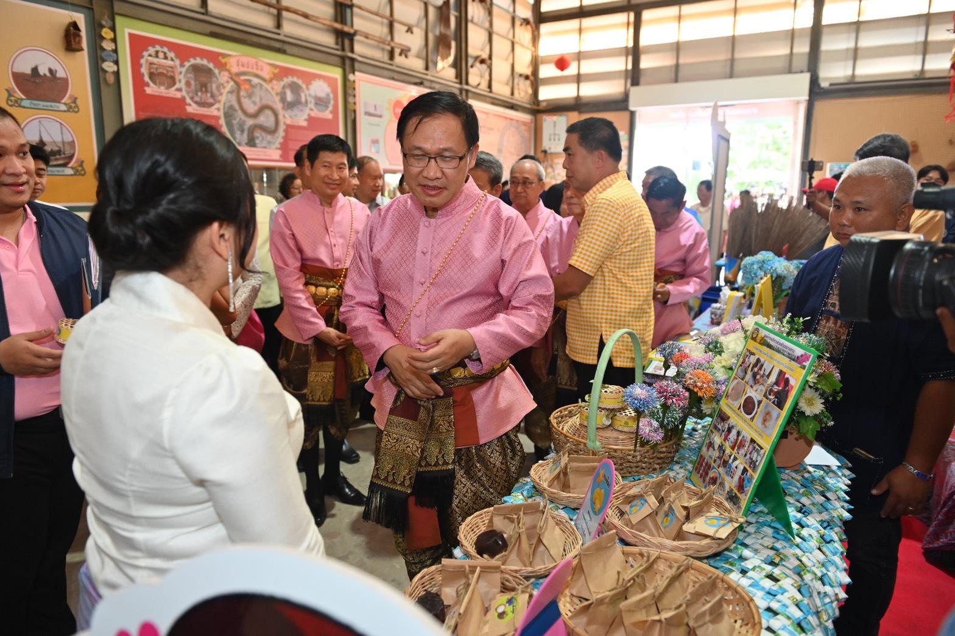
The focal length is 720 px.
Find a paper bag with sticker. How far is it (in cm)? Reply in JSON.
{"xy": [598, 567], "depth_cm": 117.3}
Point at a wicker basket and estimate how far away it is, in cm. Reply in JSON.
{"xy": [609, 437], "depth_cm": 163.1}
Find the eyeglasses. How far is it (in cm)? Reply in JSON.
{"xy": [437, 159], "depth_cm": 158.9}
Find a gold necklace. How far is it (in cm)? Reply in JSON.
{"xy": [440, 267], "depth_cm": 162.9}
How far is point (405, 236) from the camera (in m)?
1.687
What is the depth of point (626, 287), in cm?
226.3
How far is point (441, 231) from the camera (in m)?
1.649
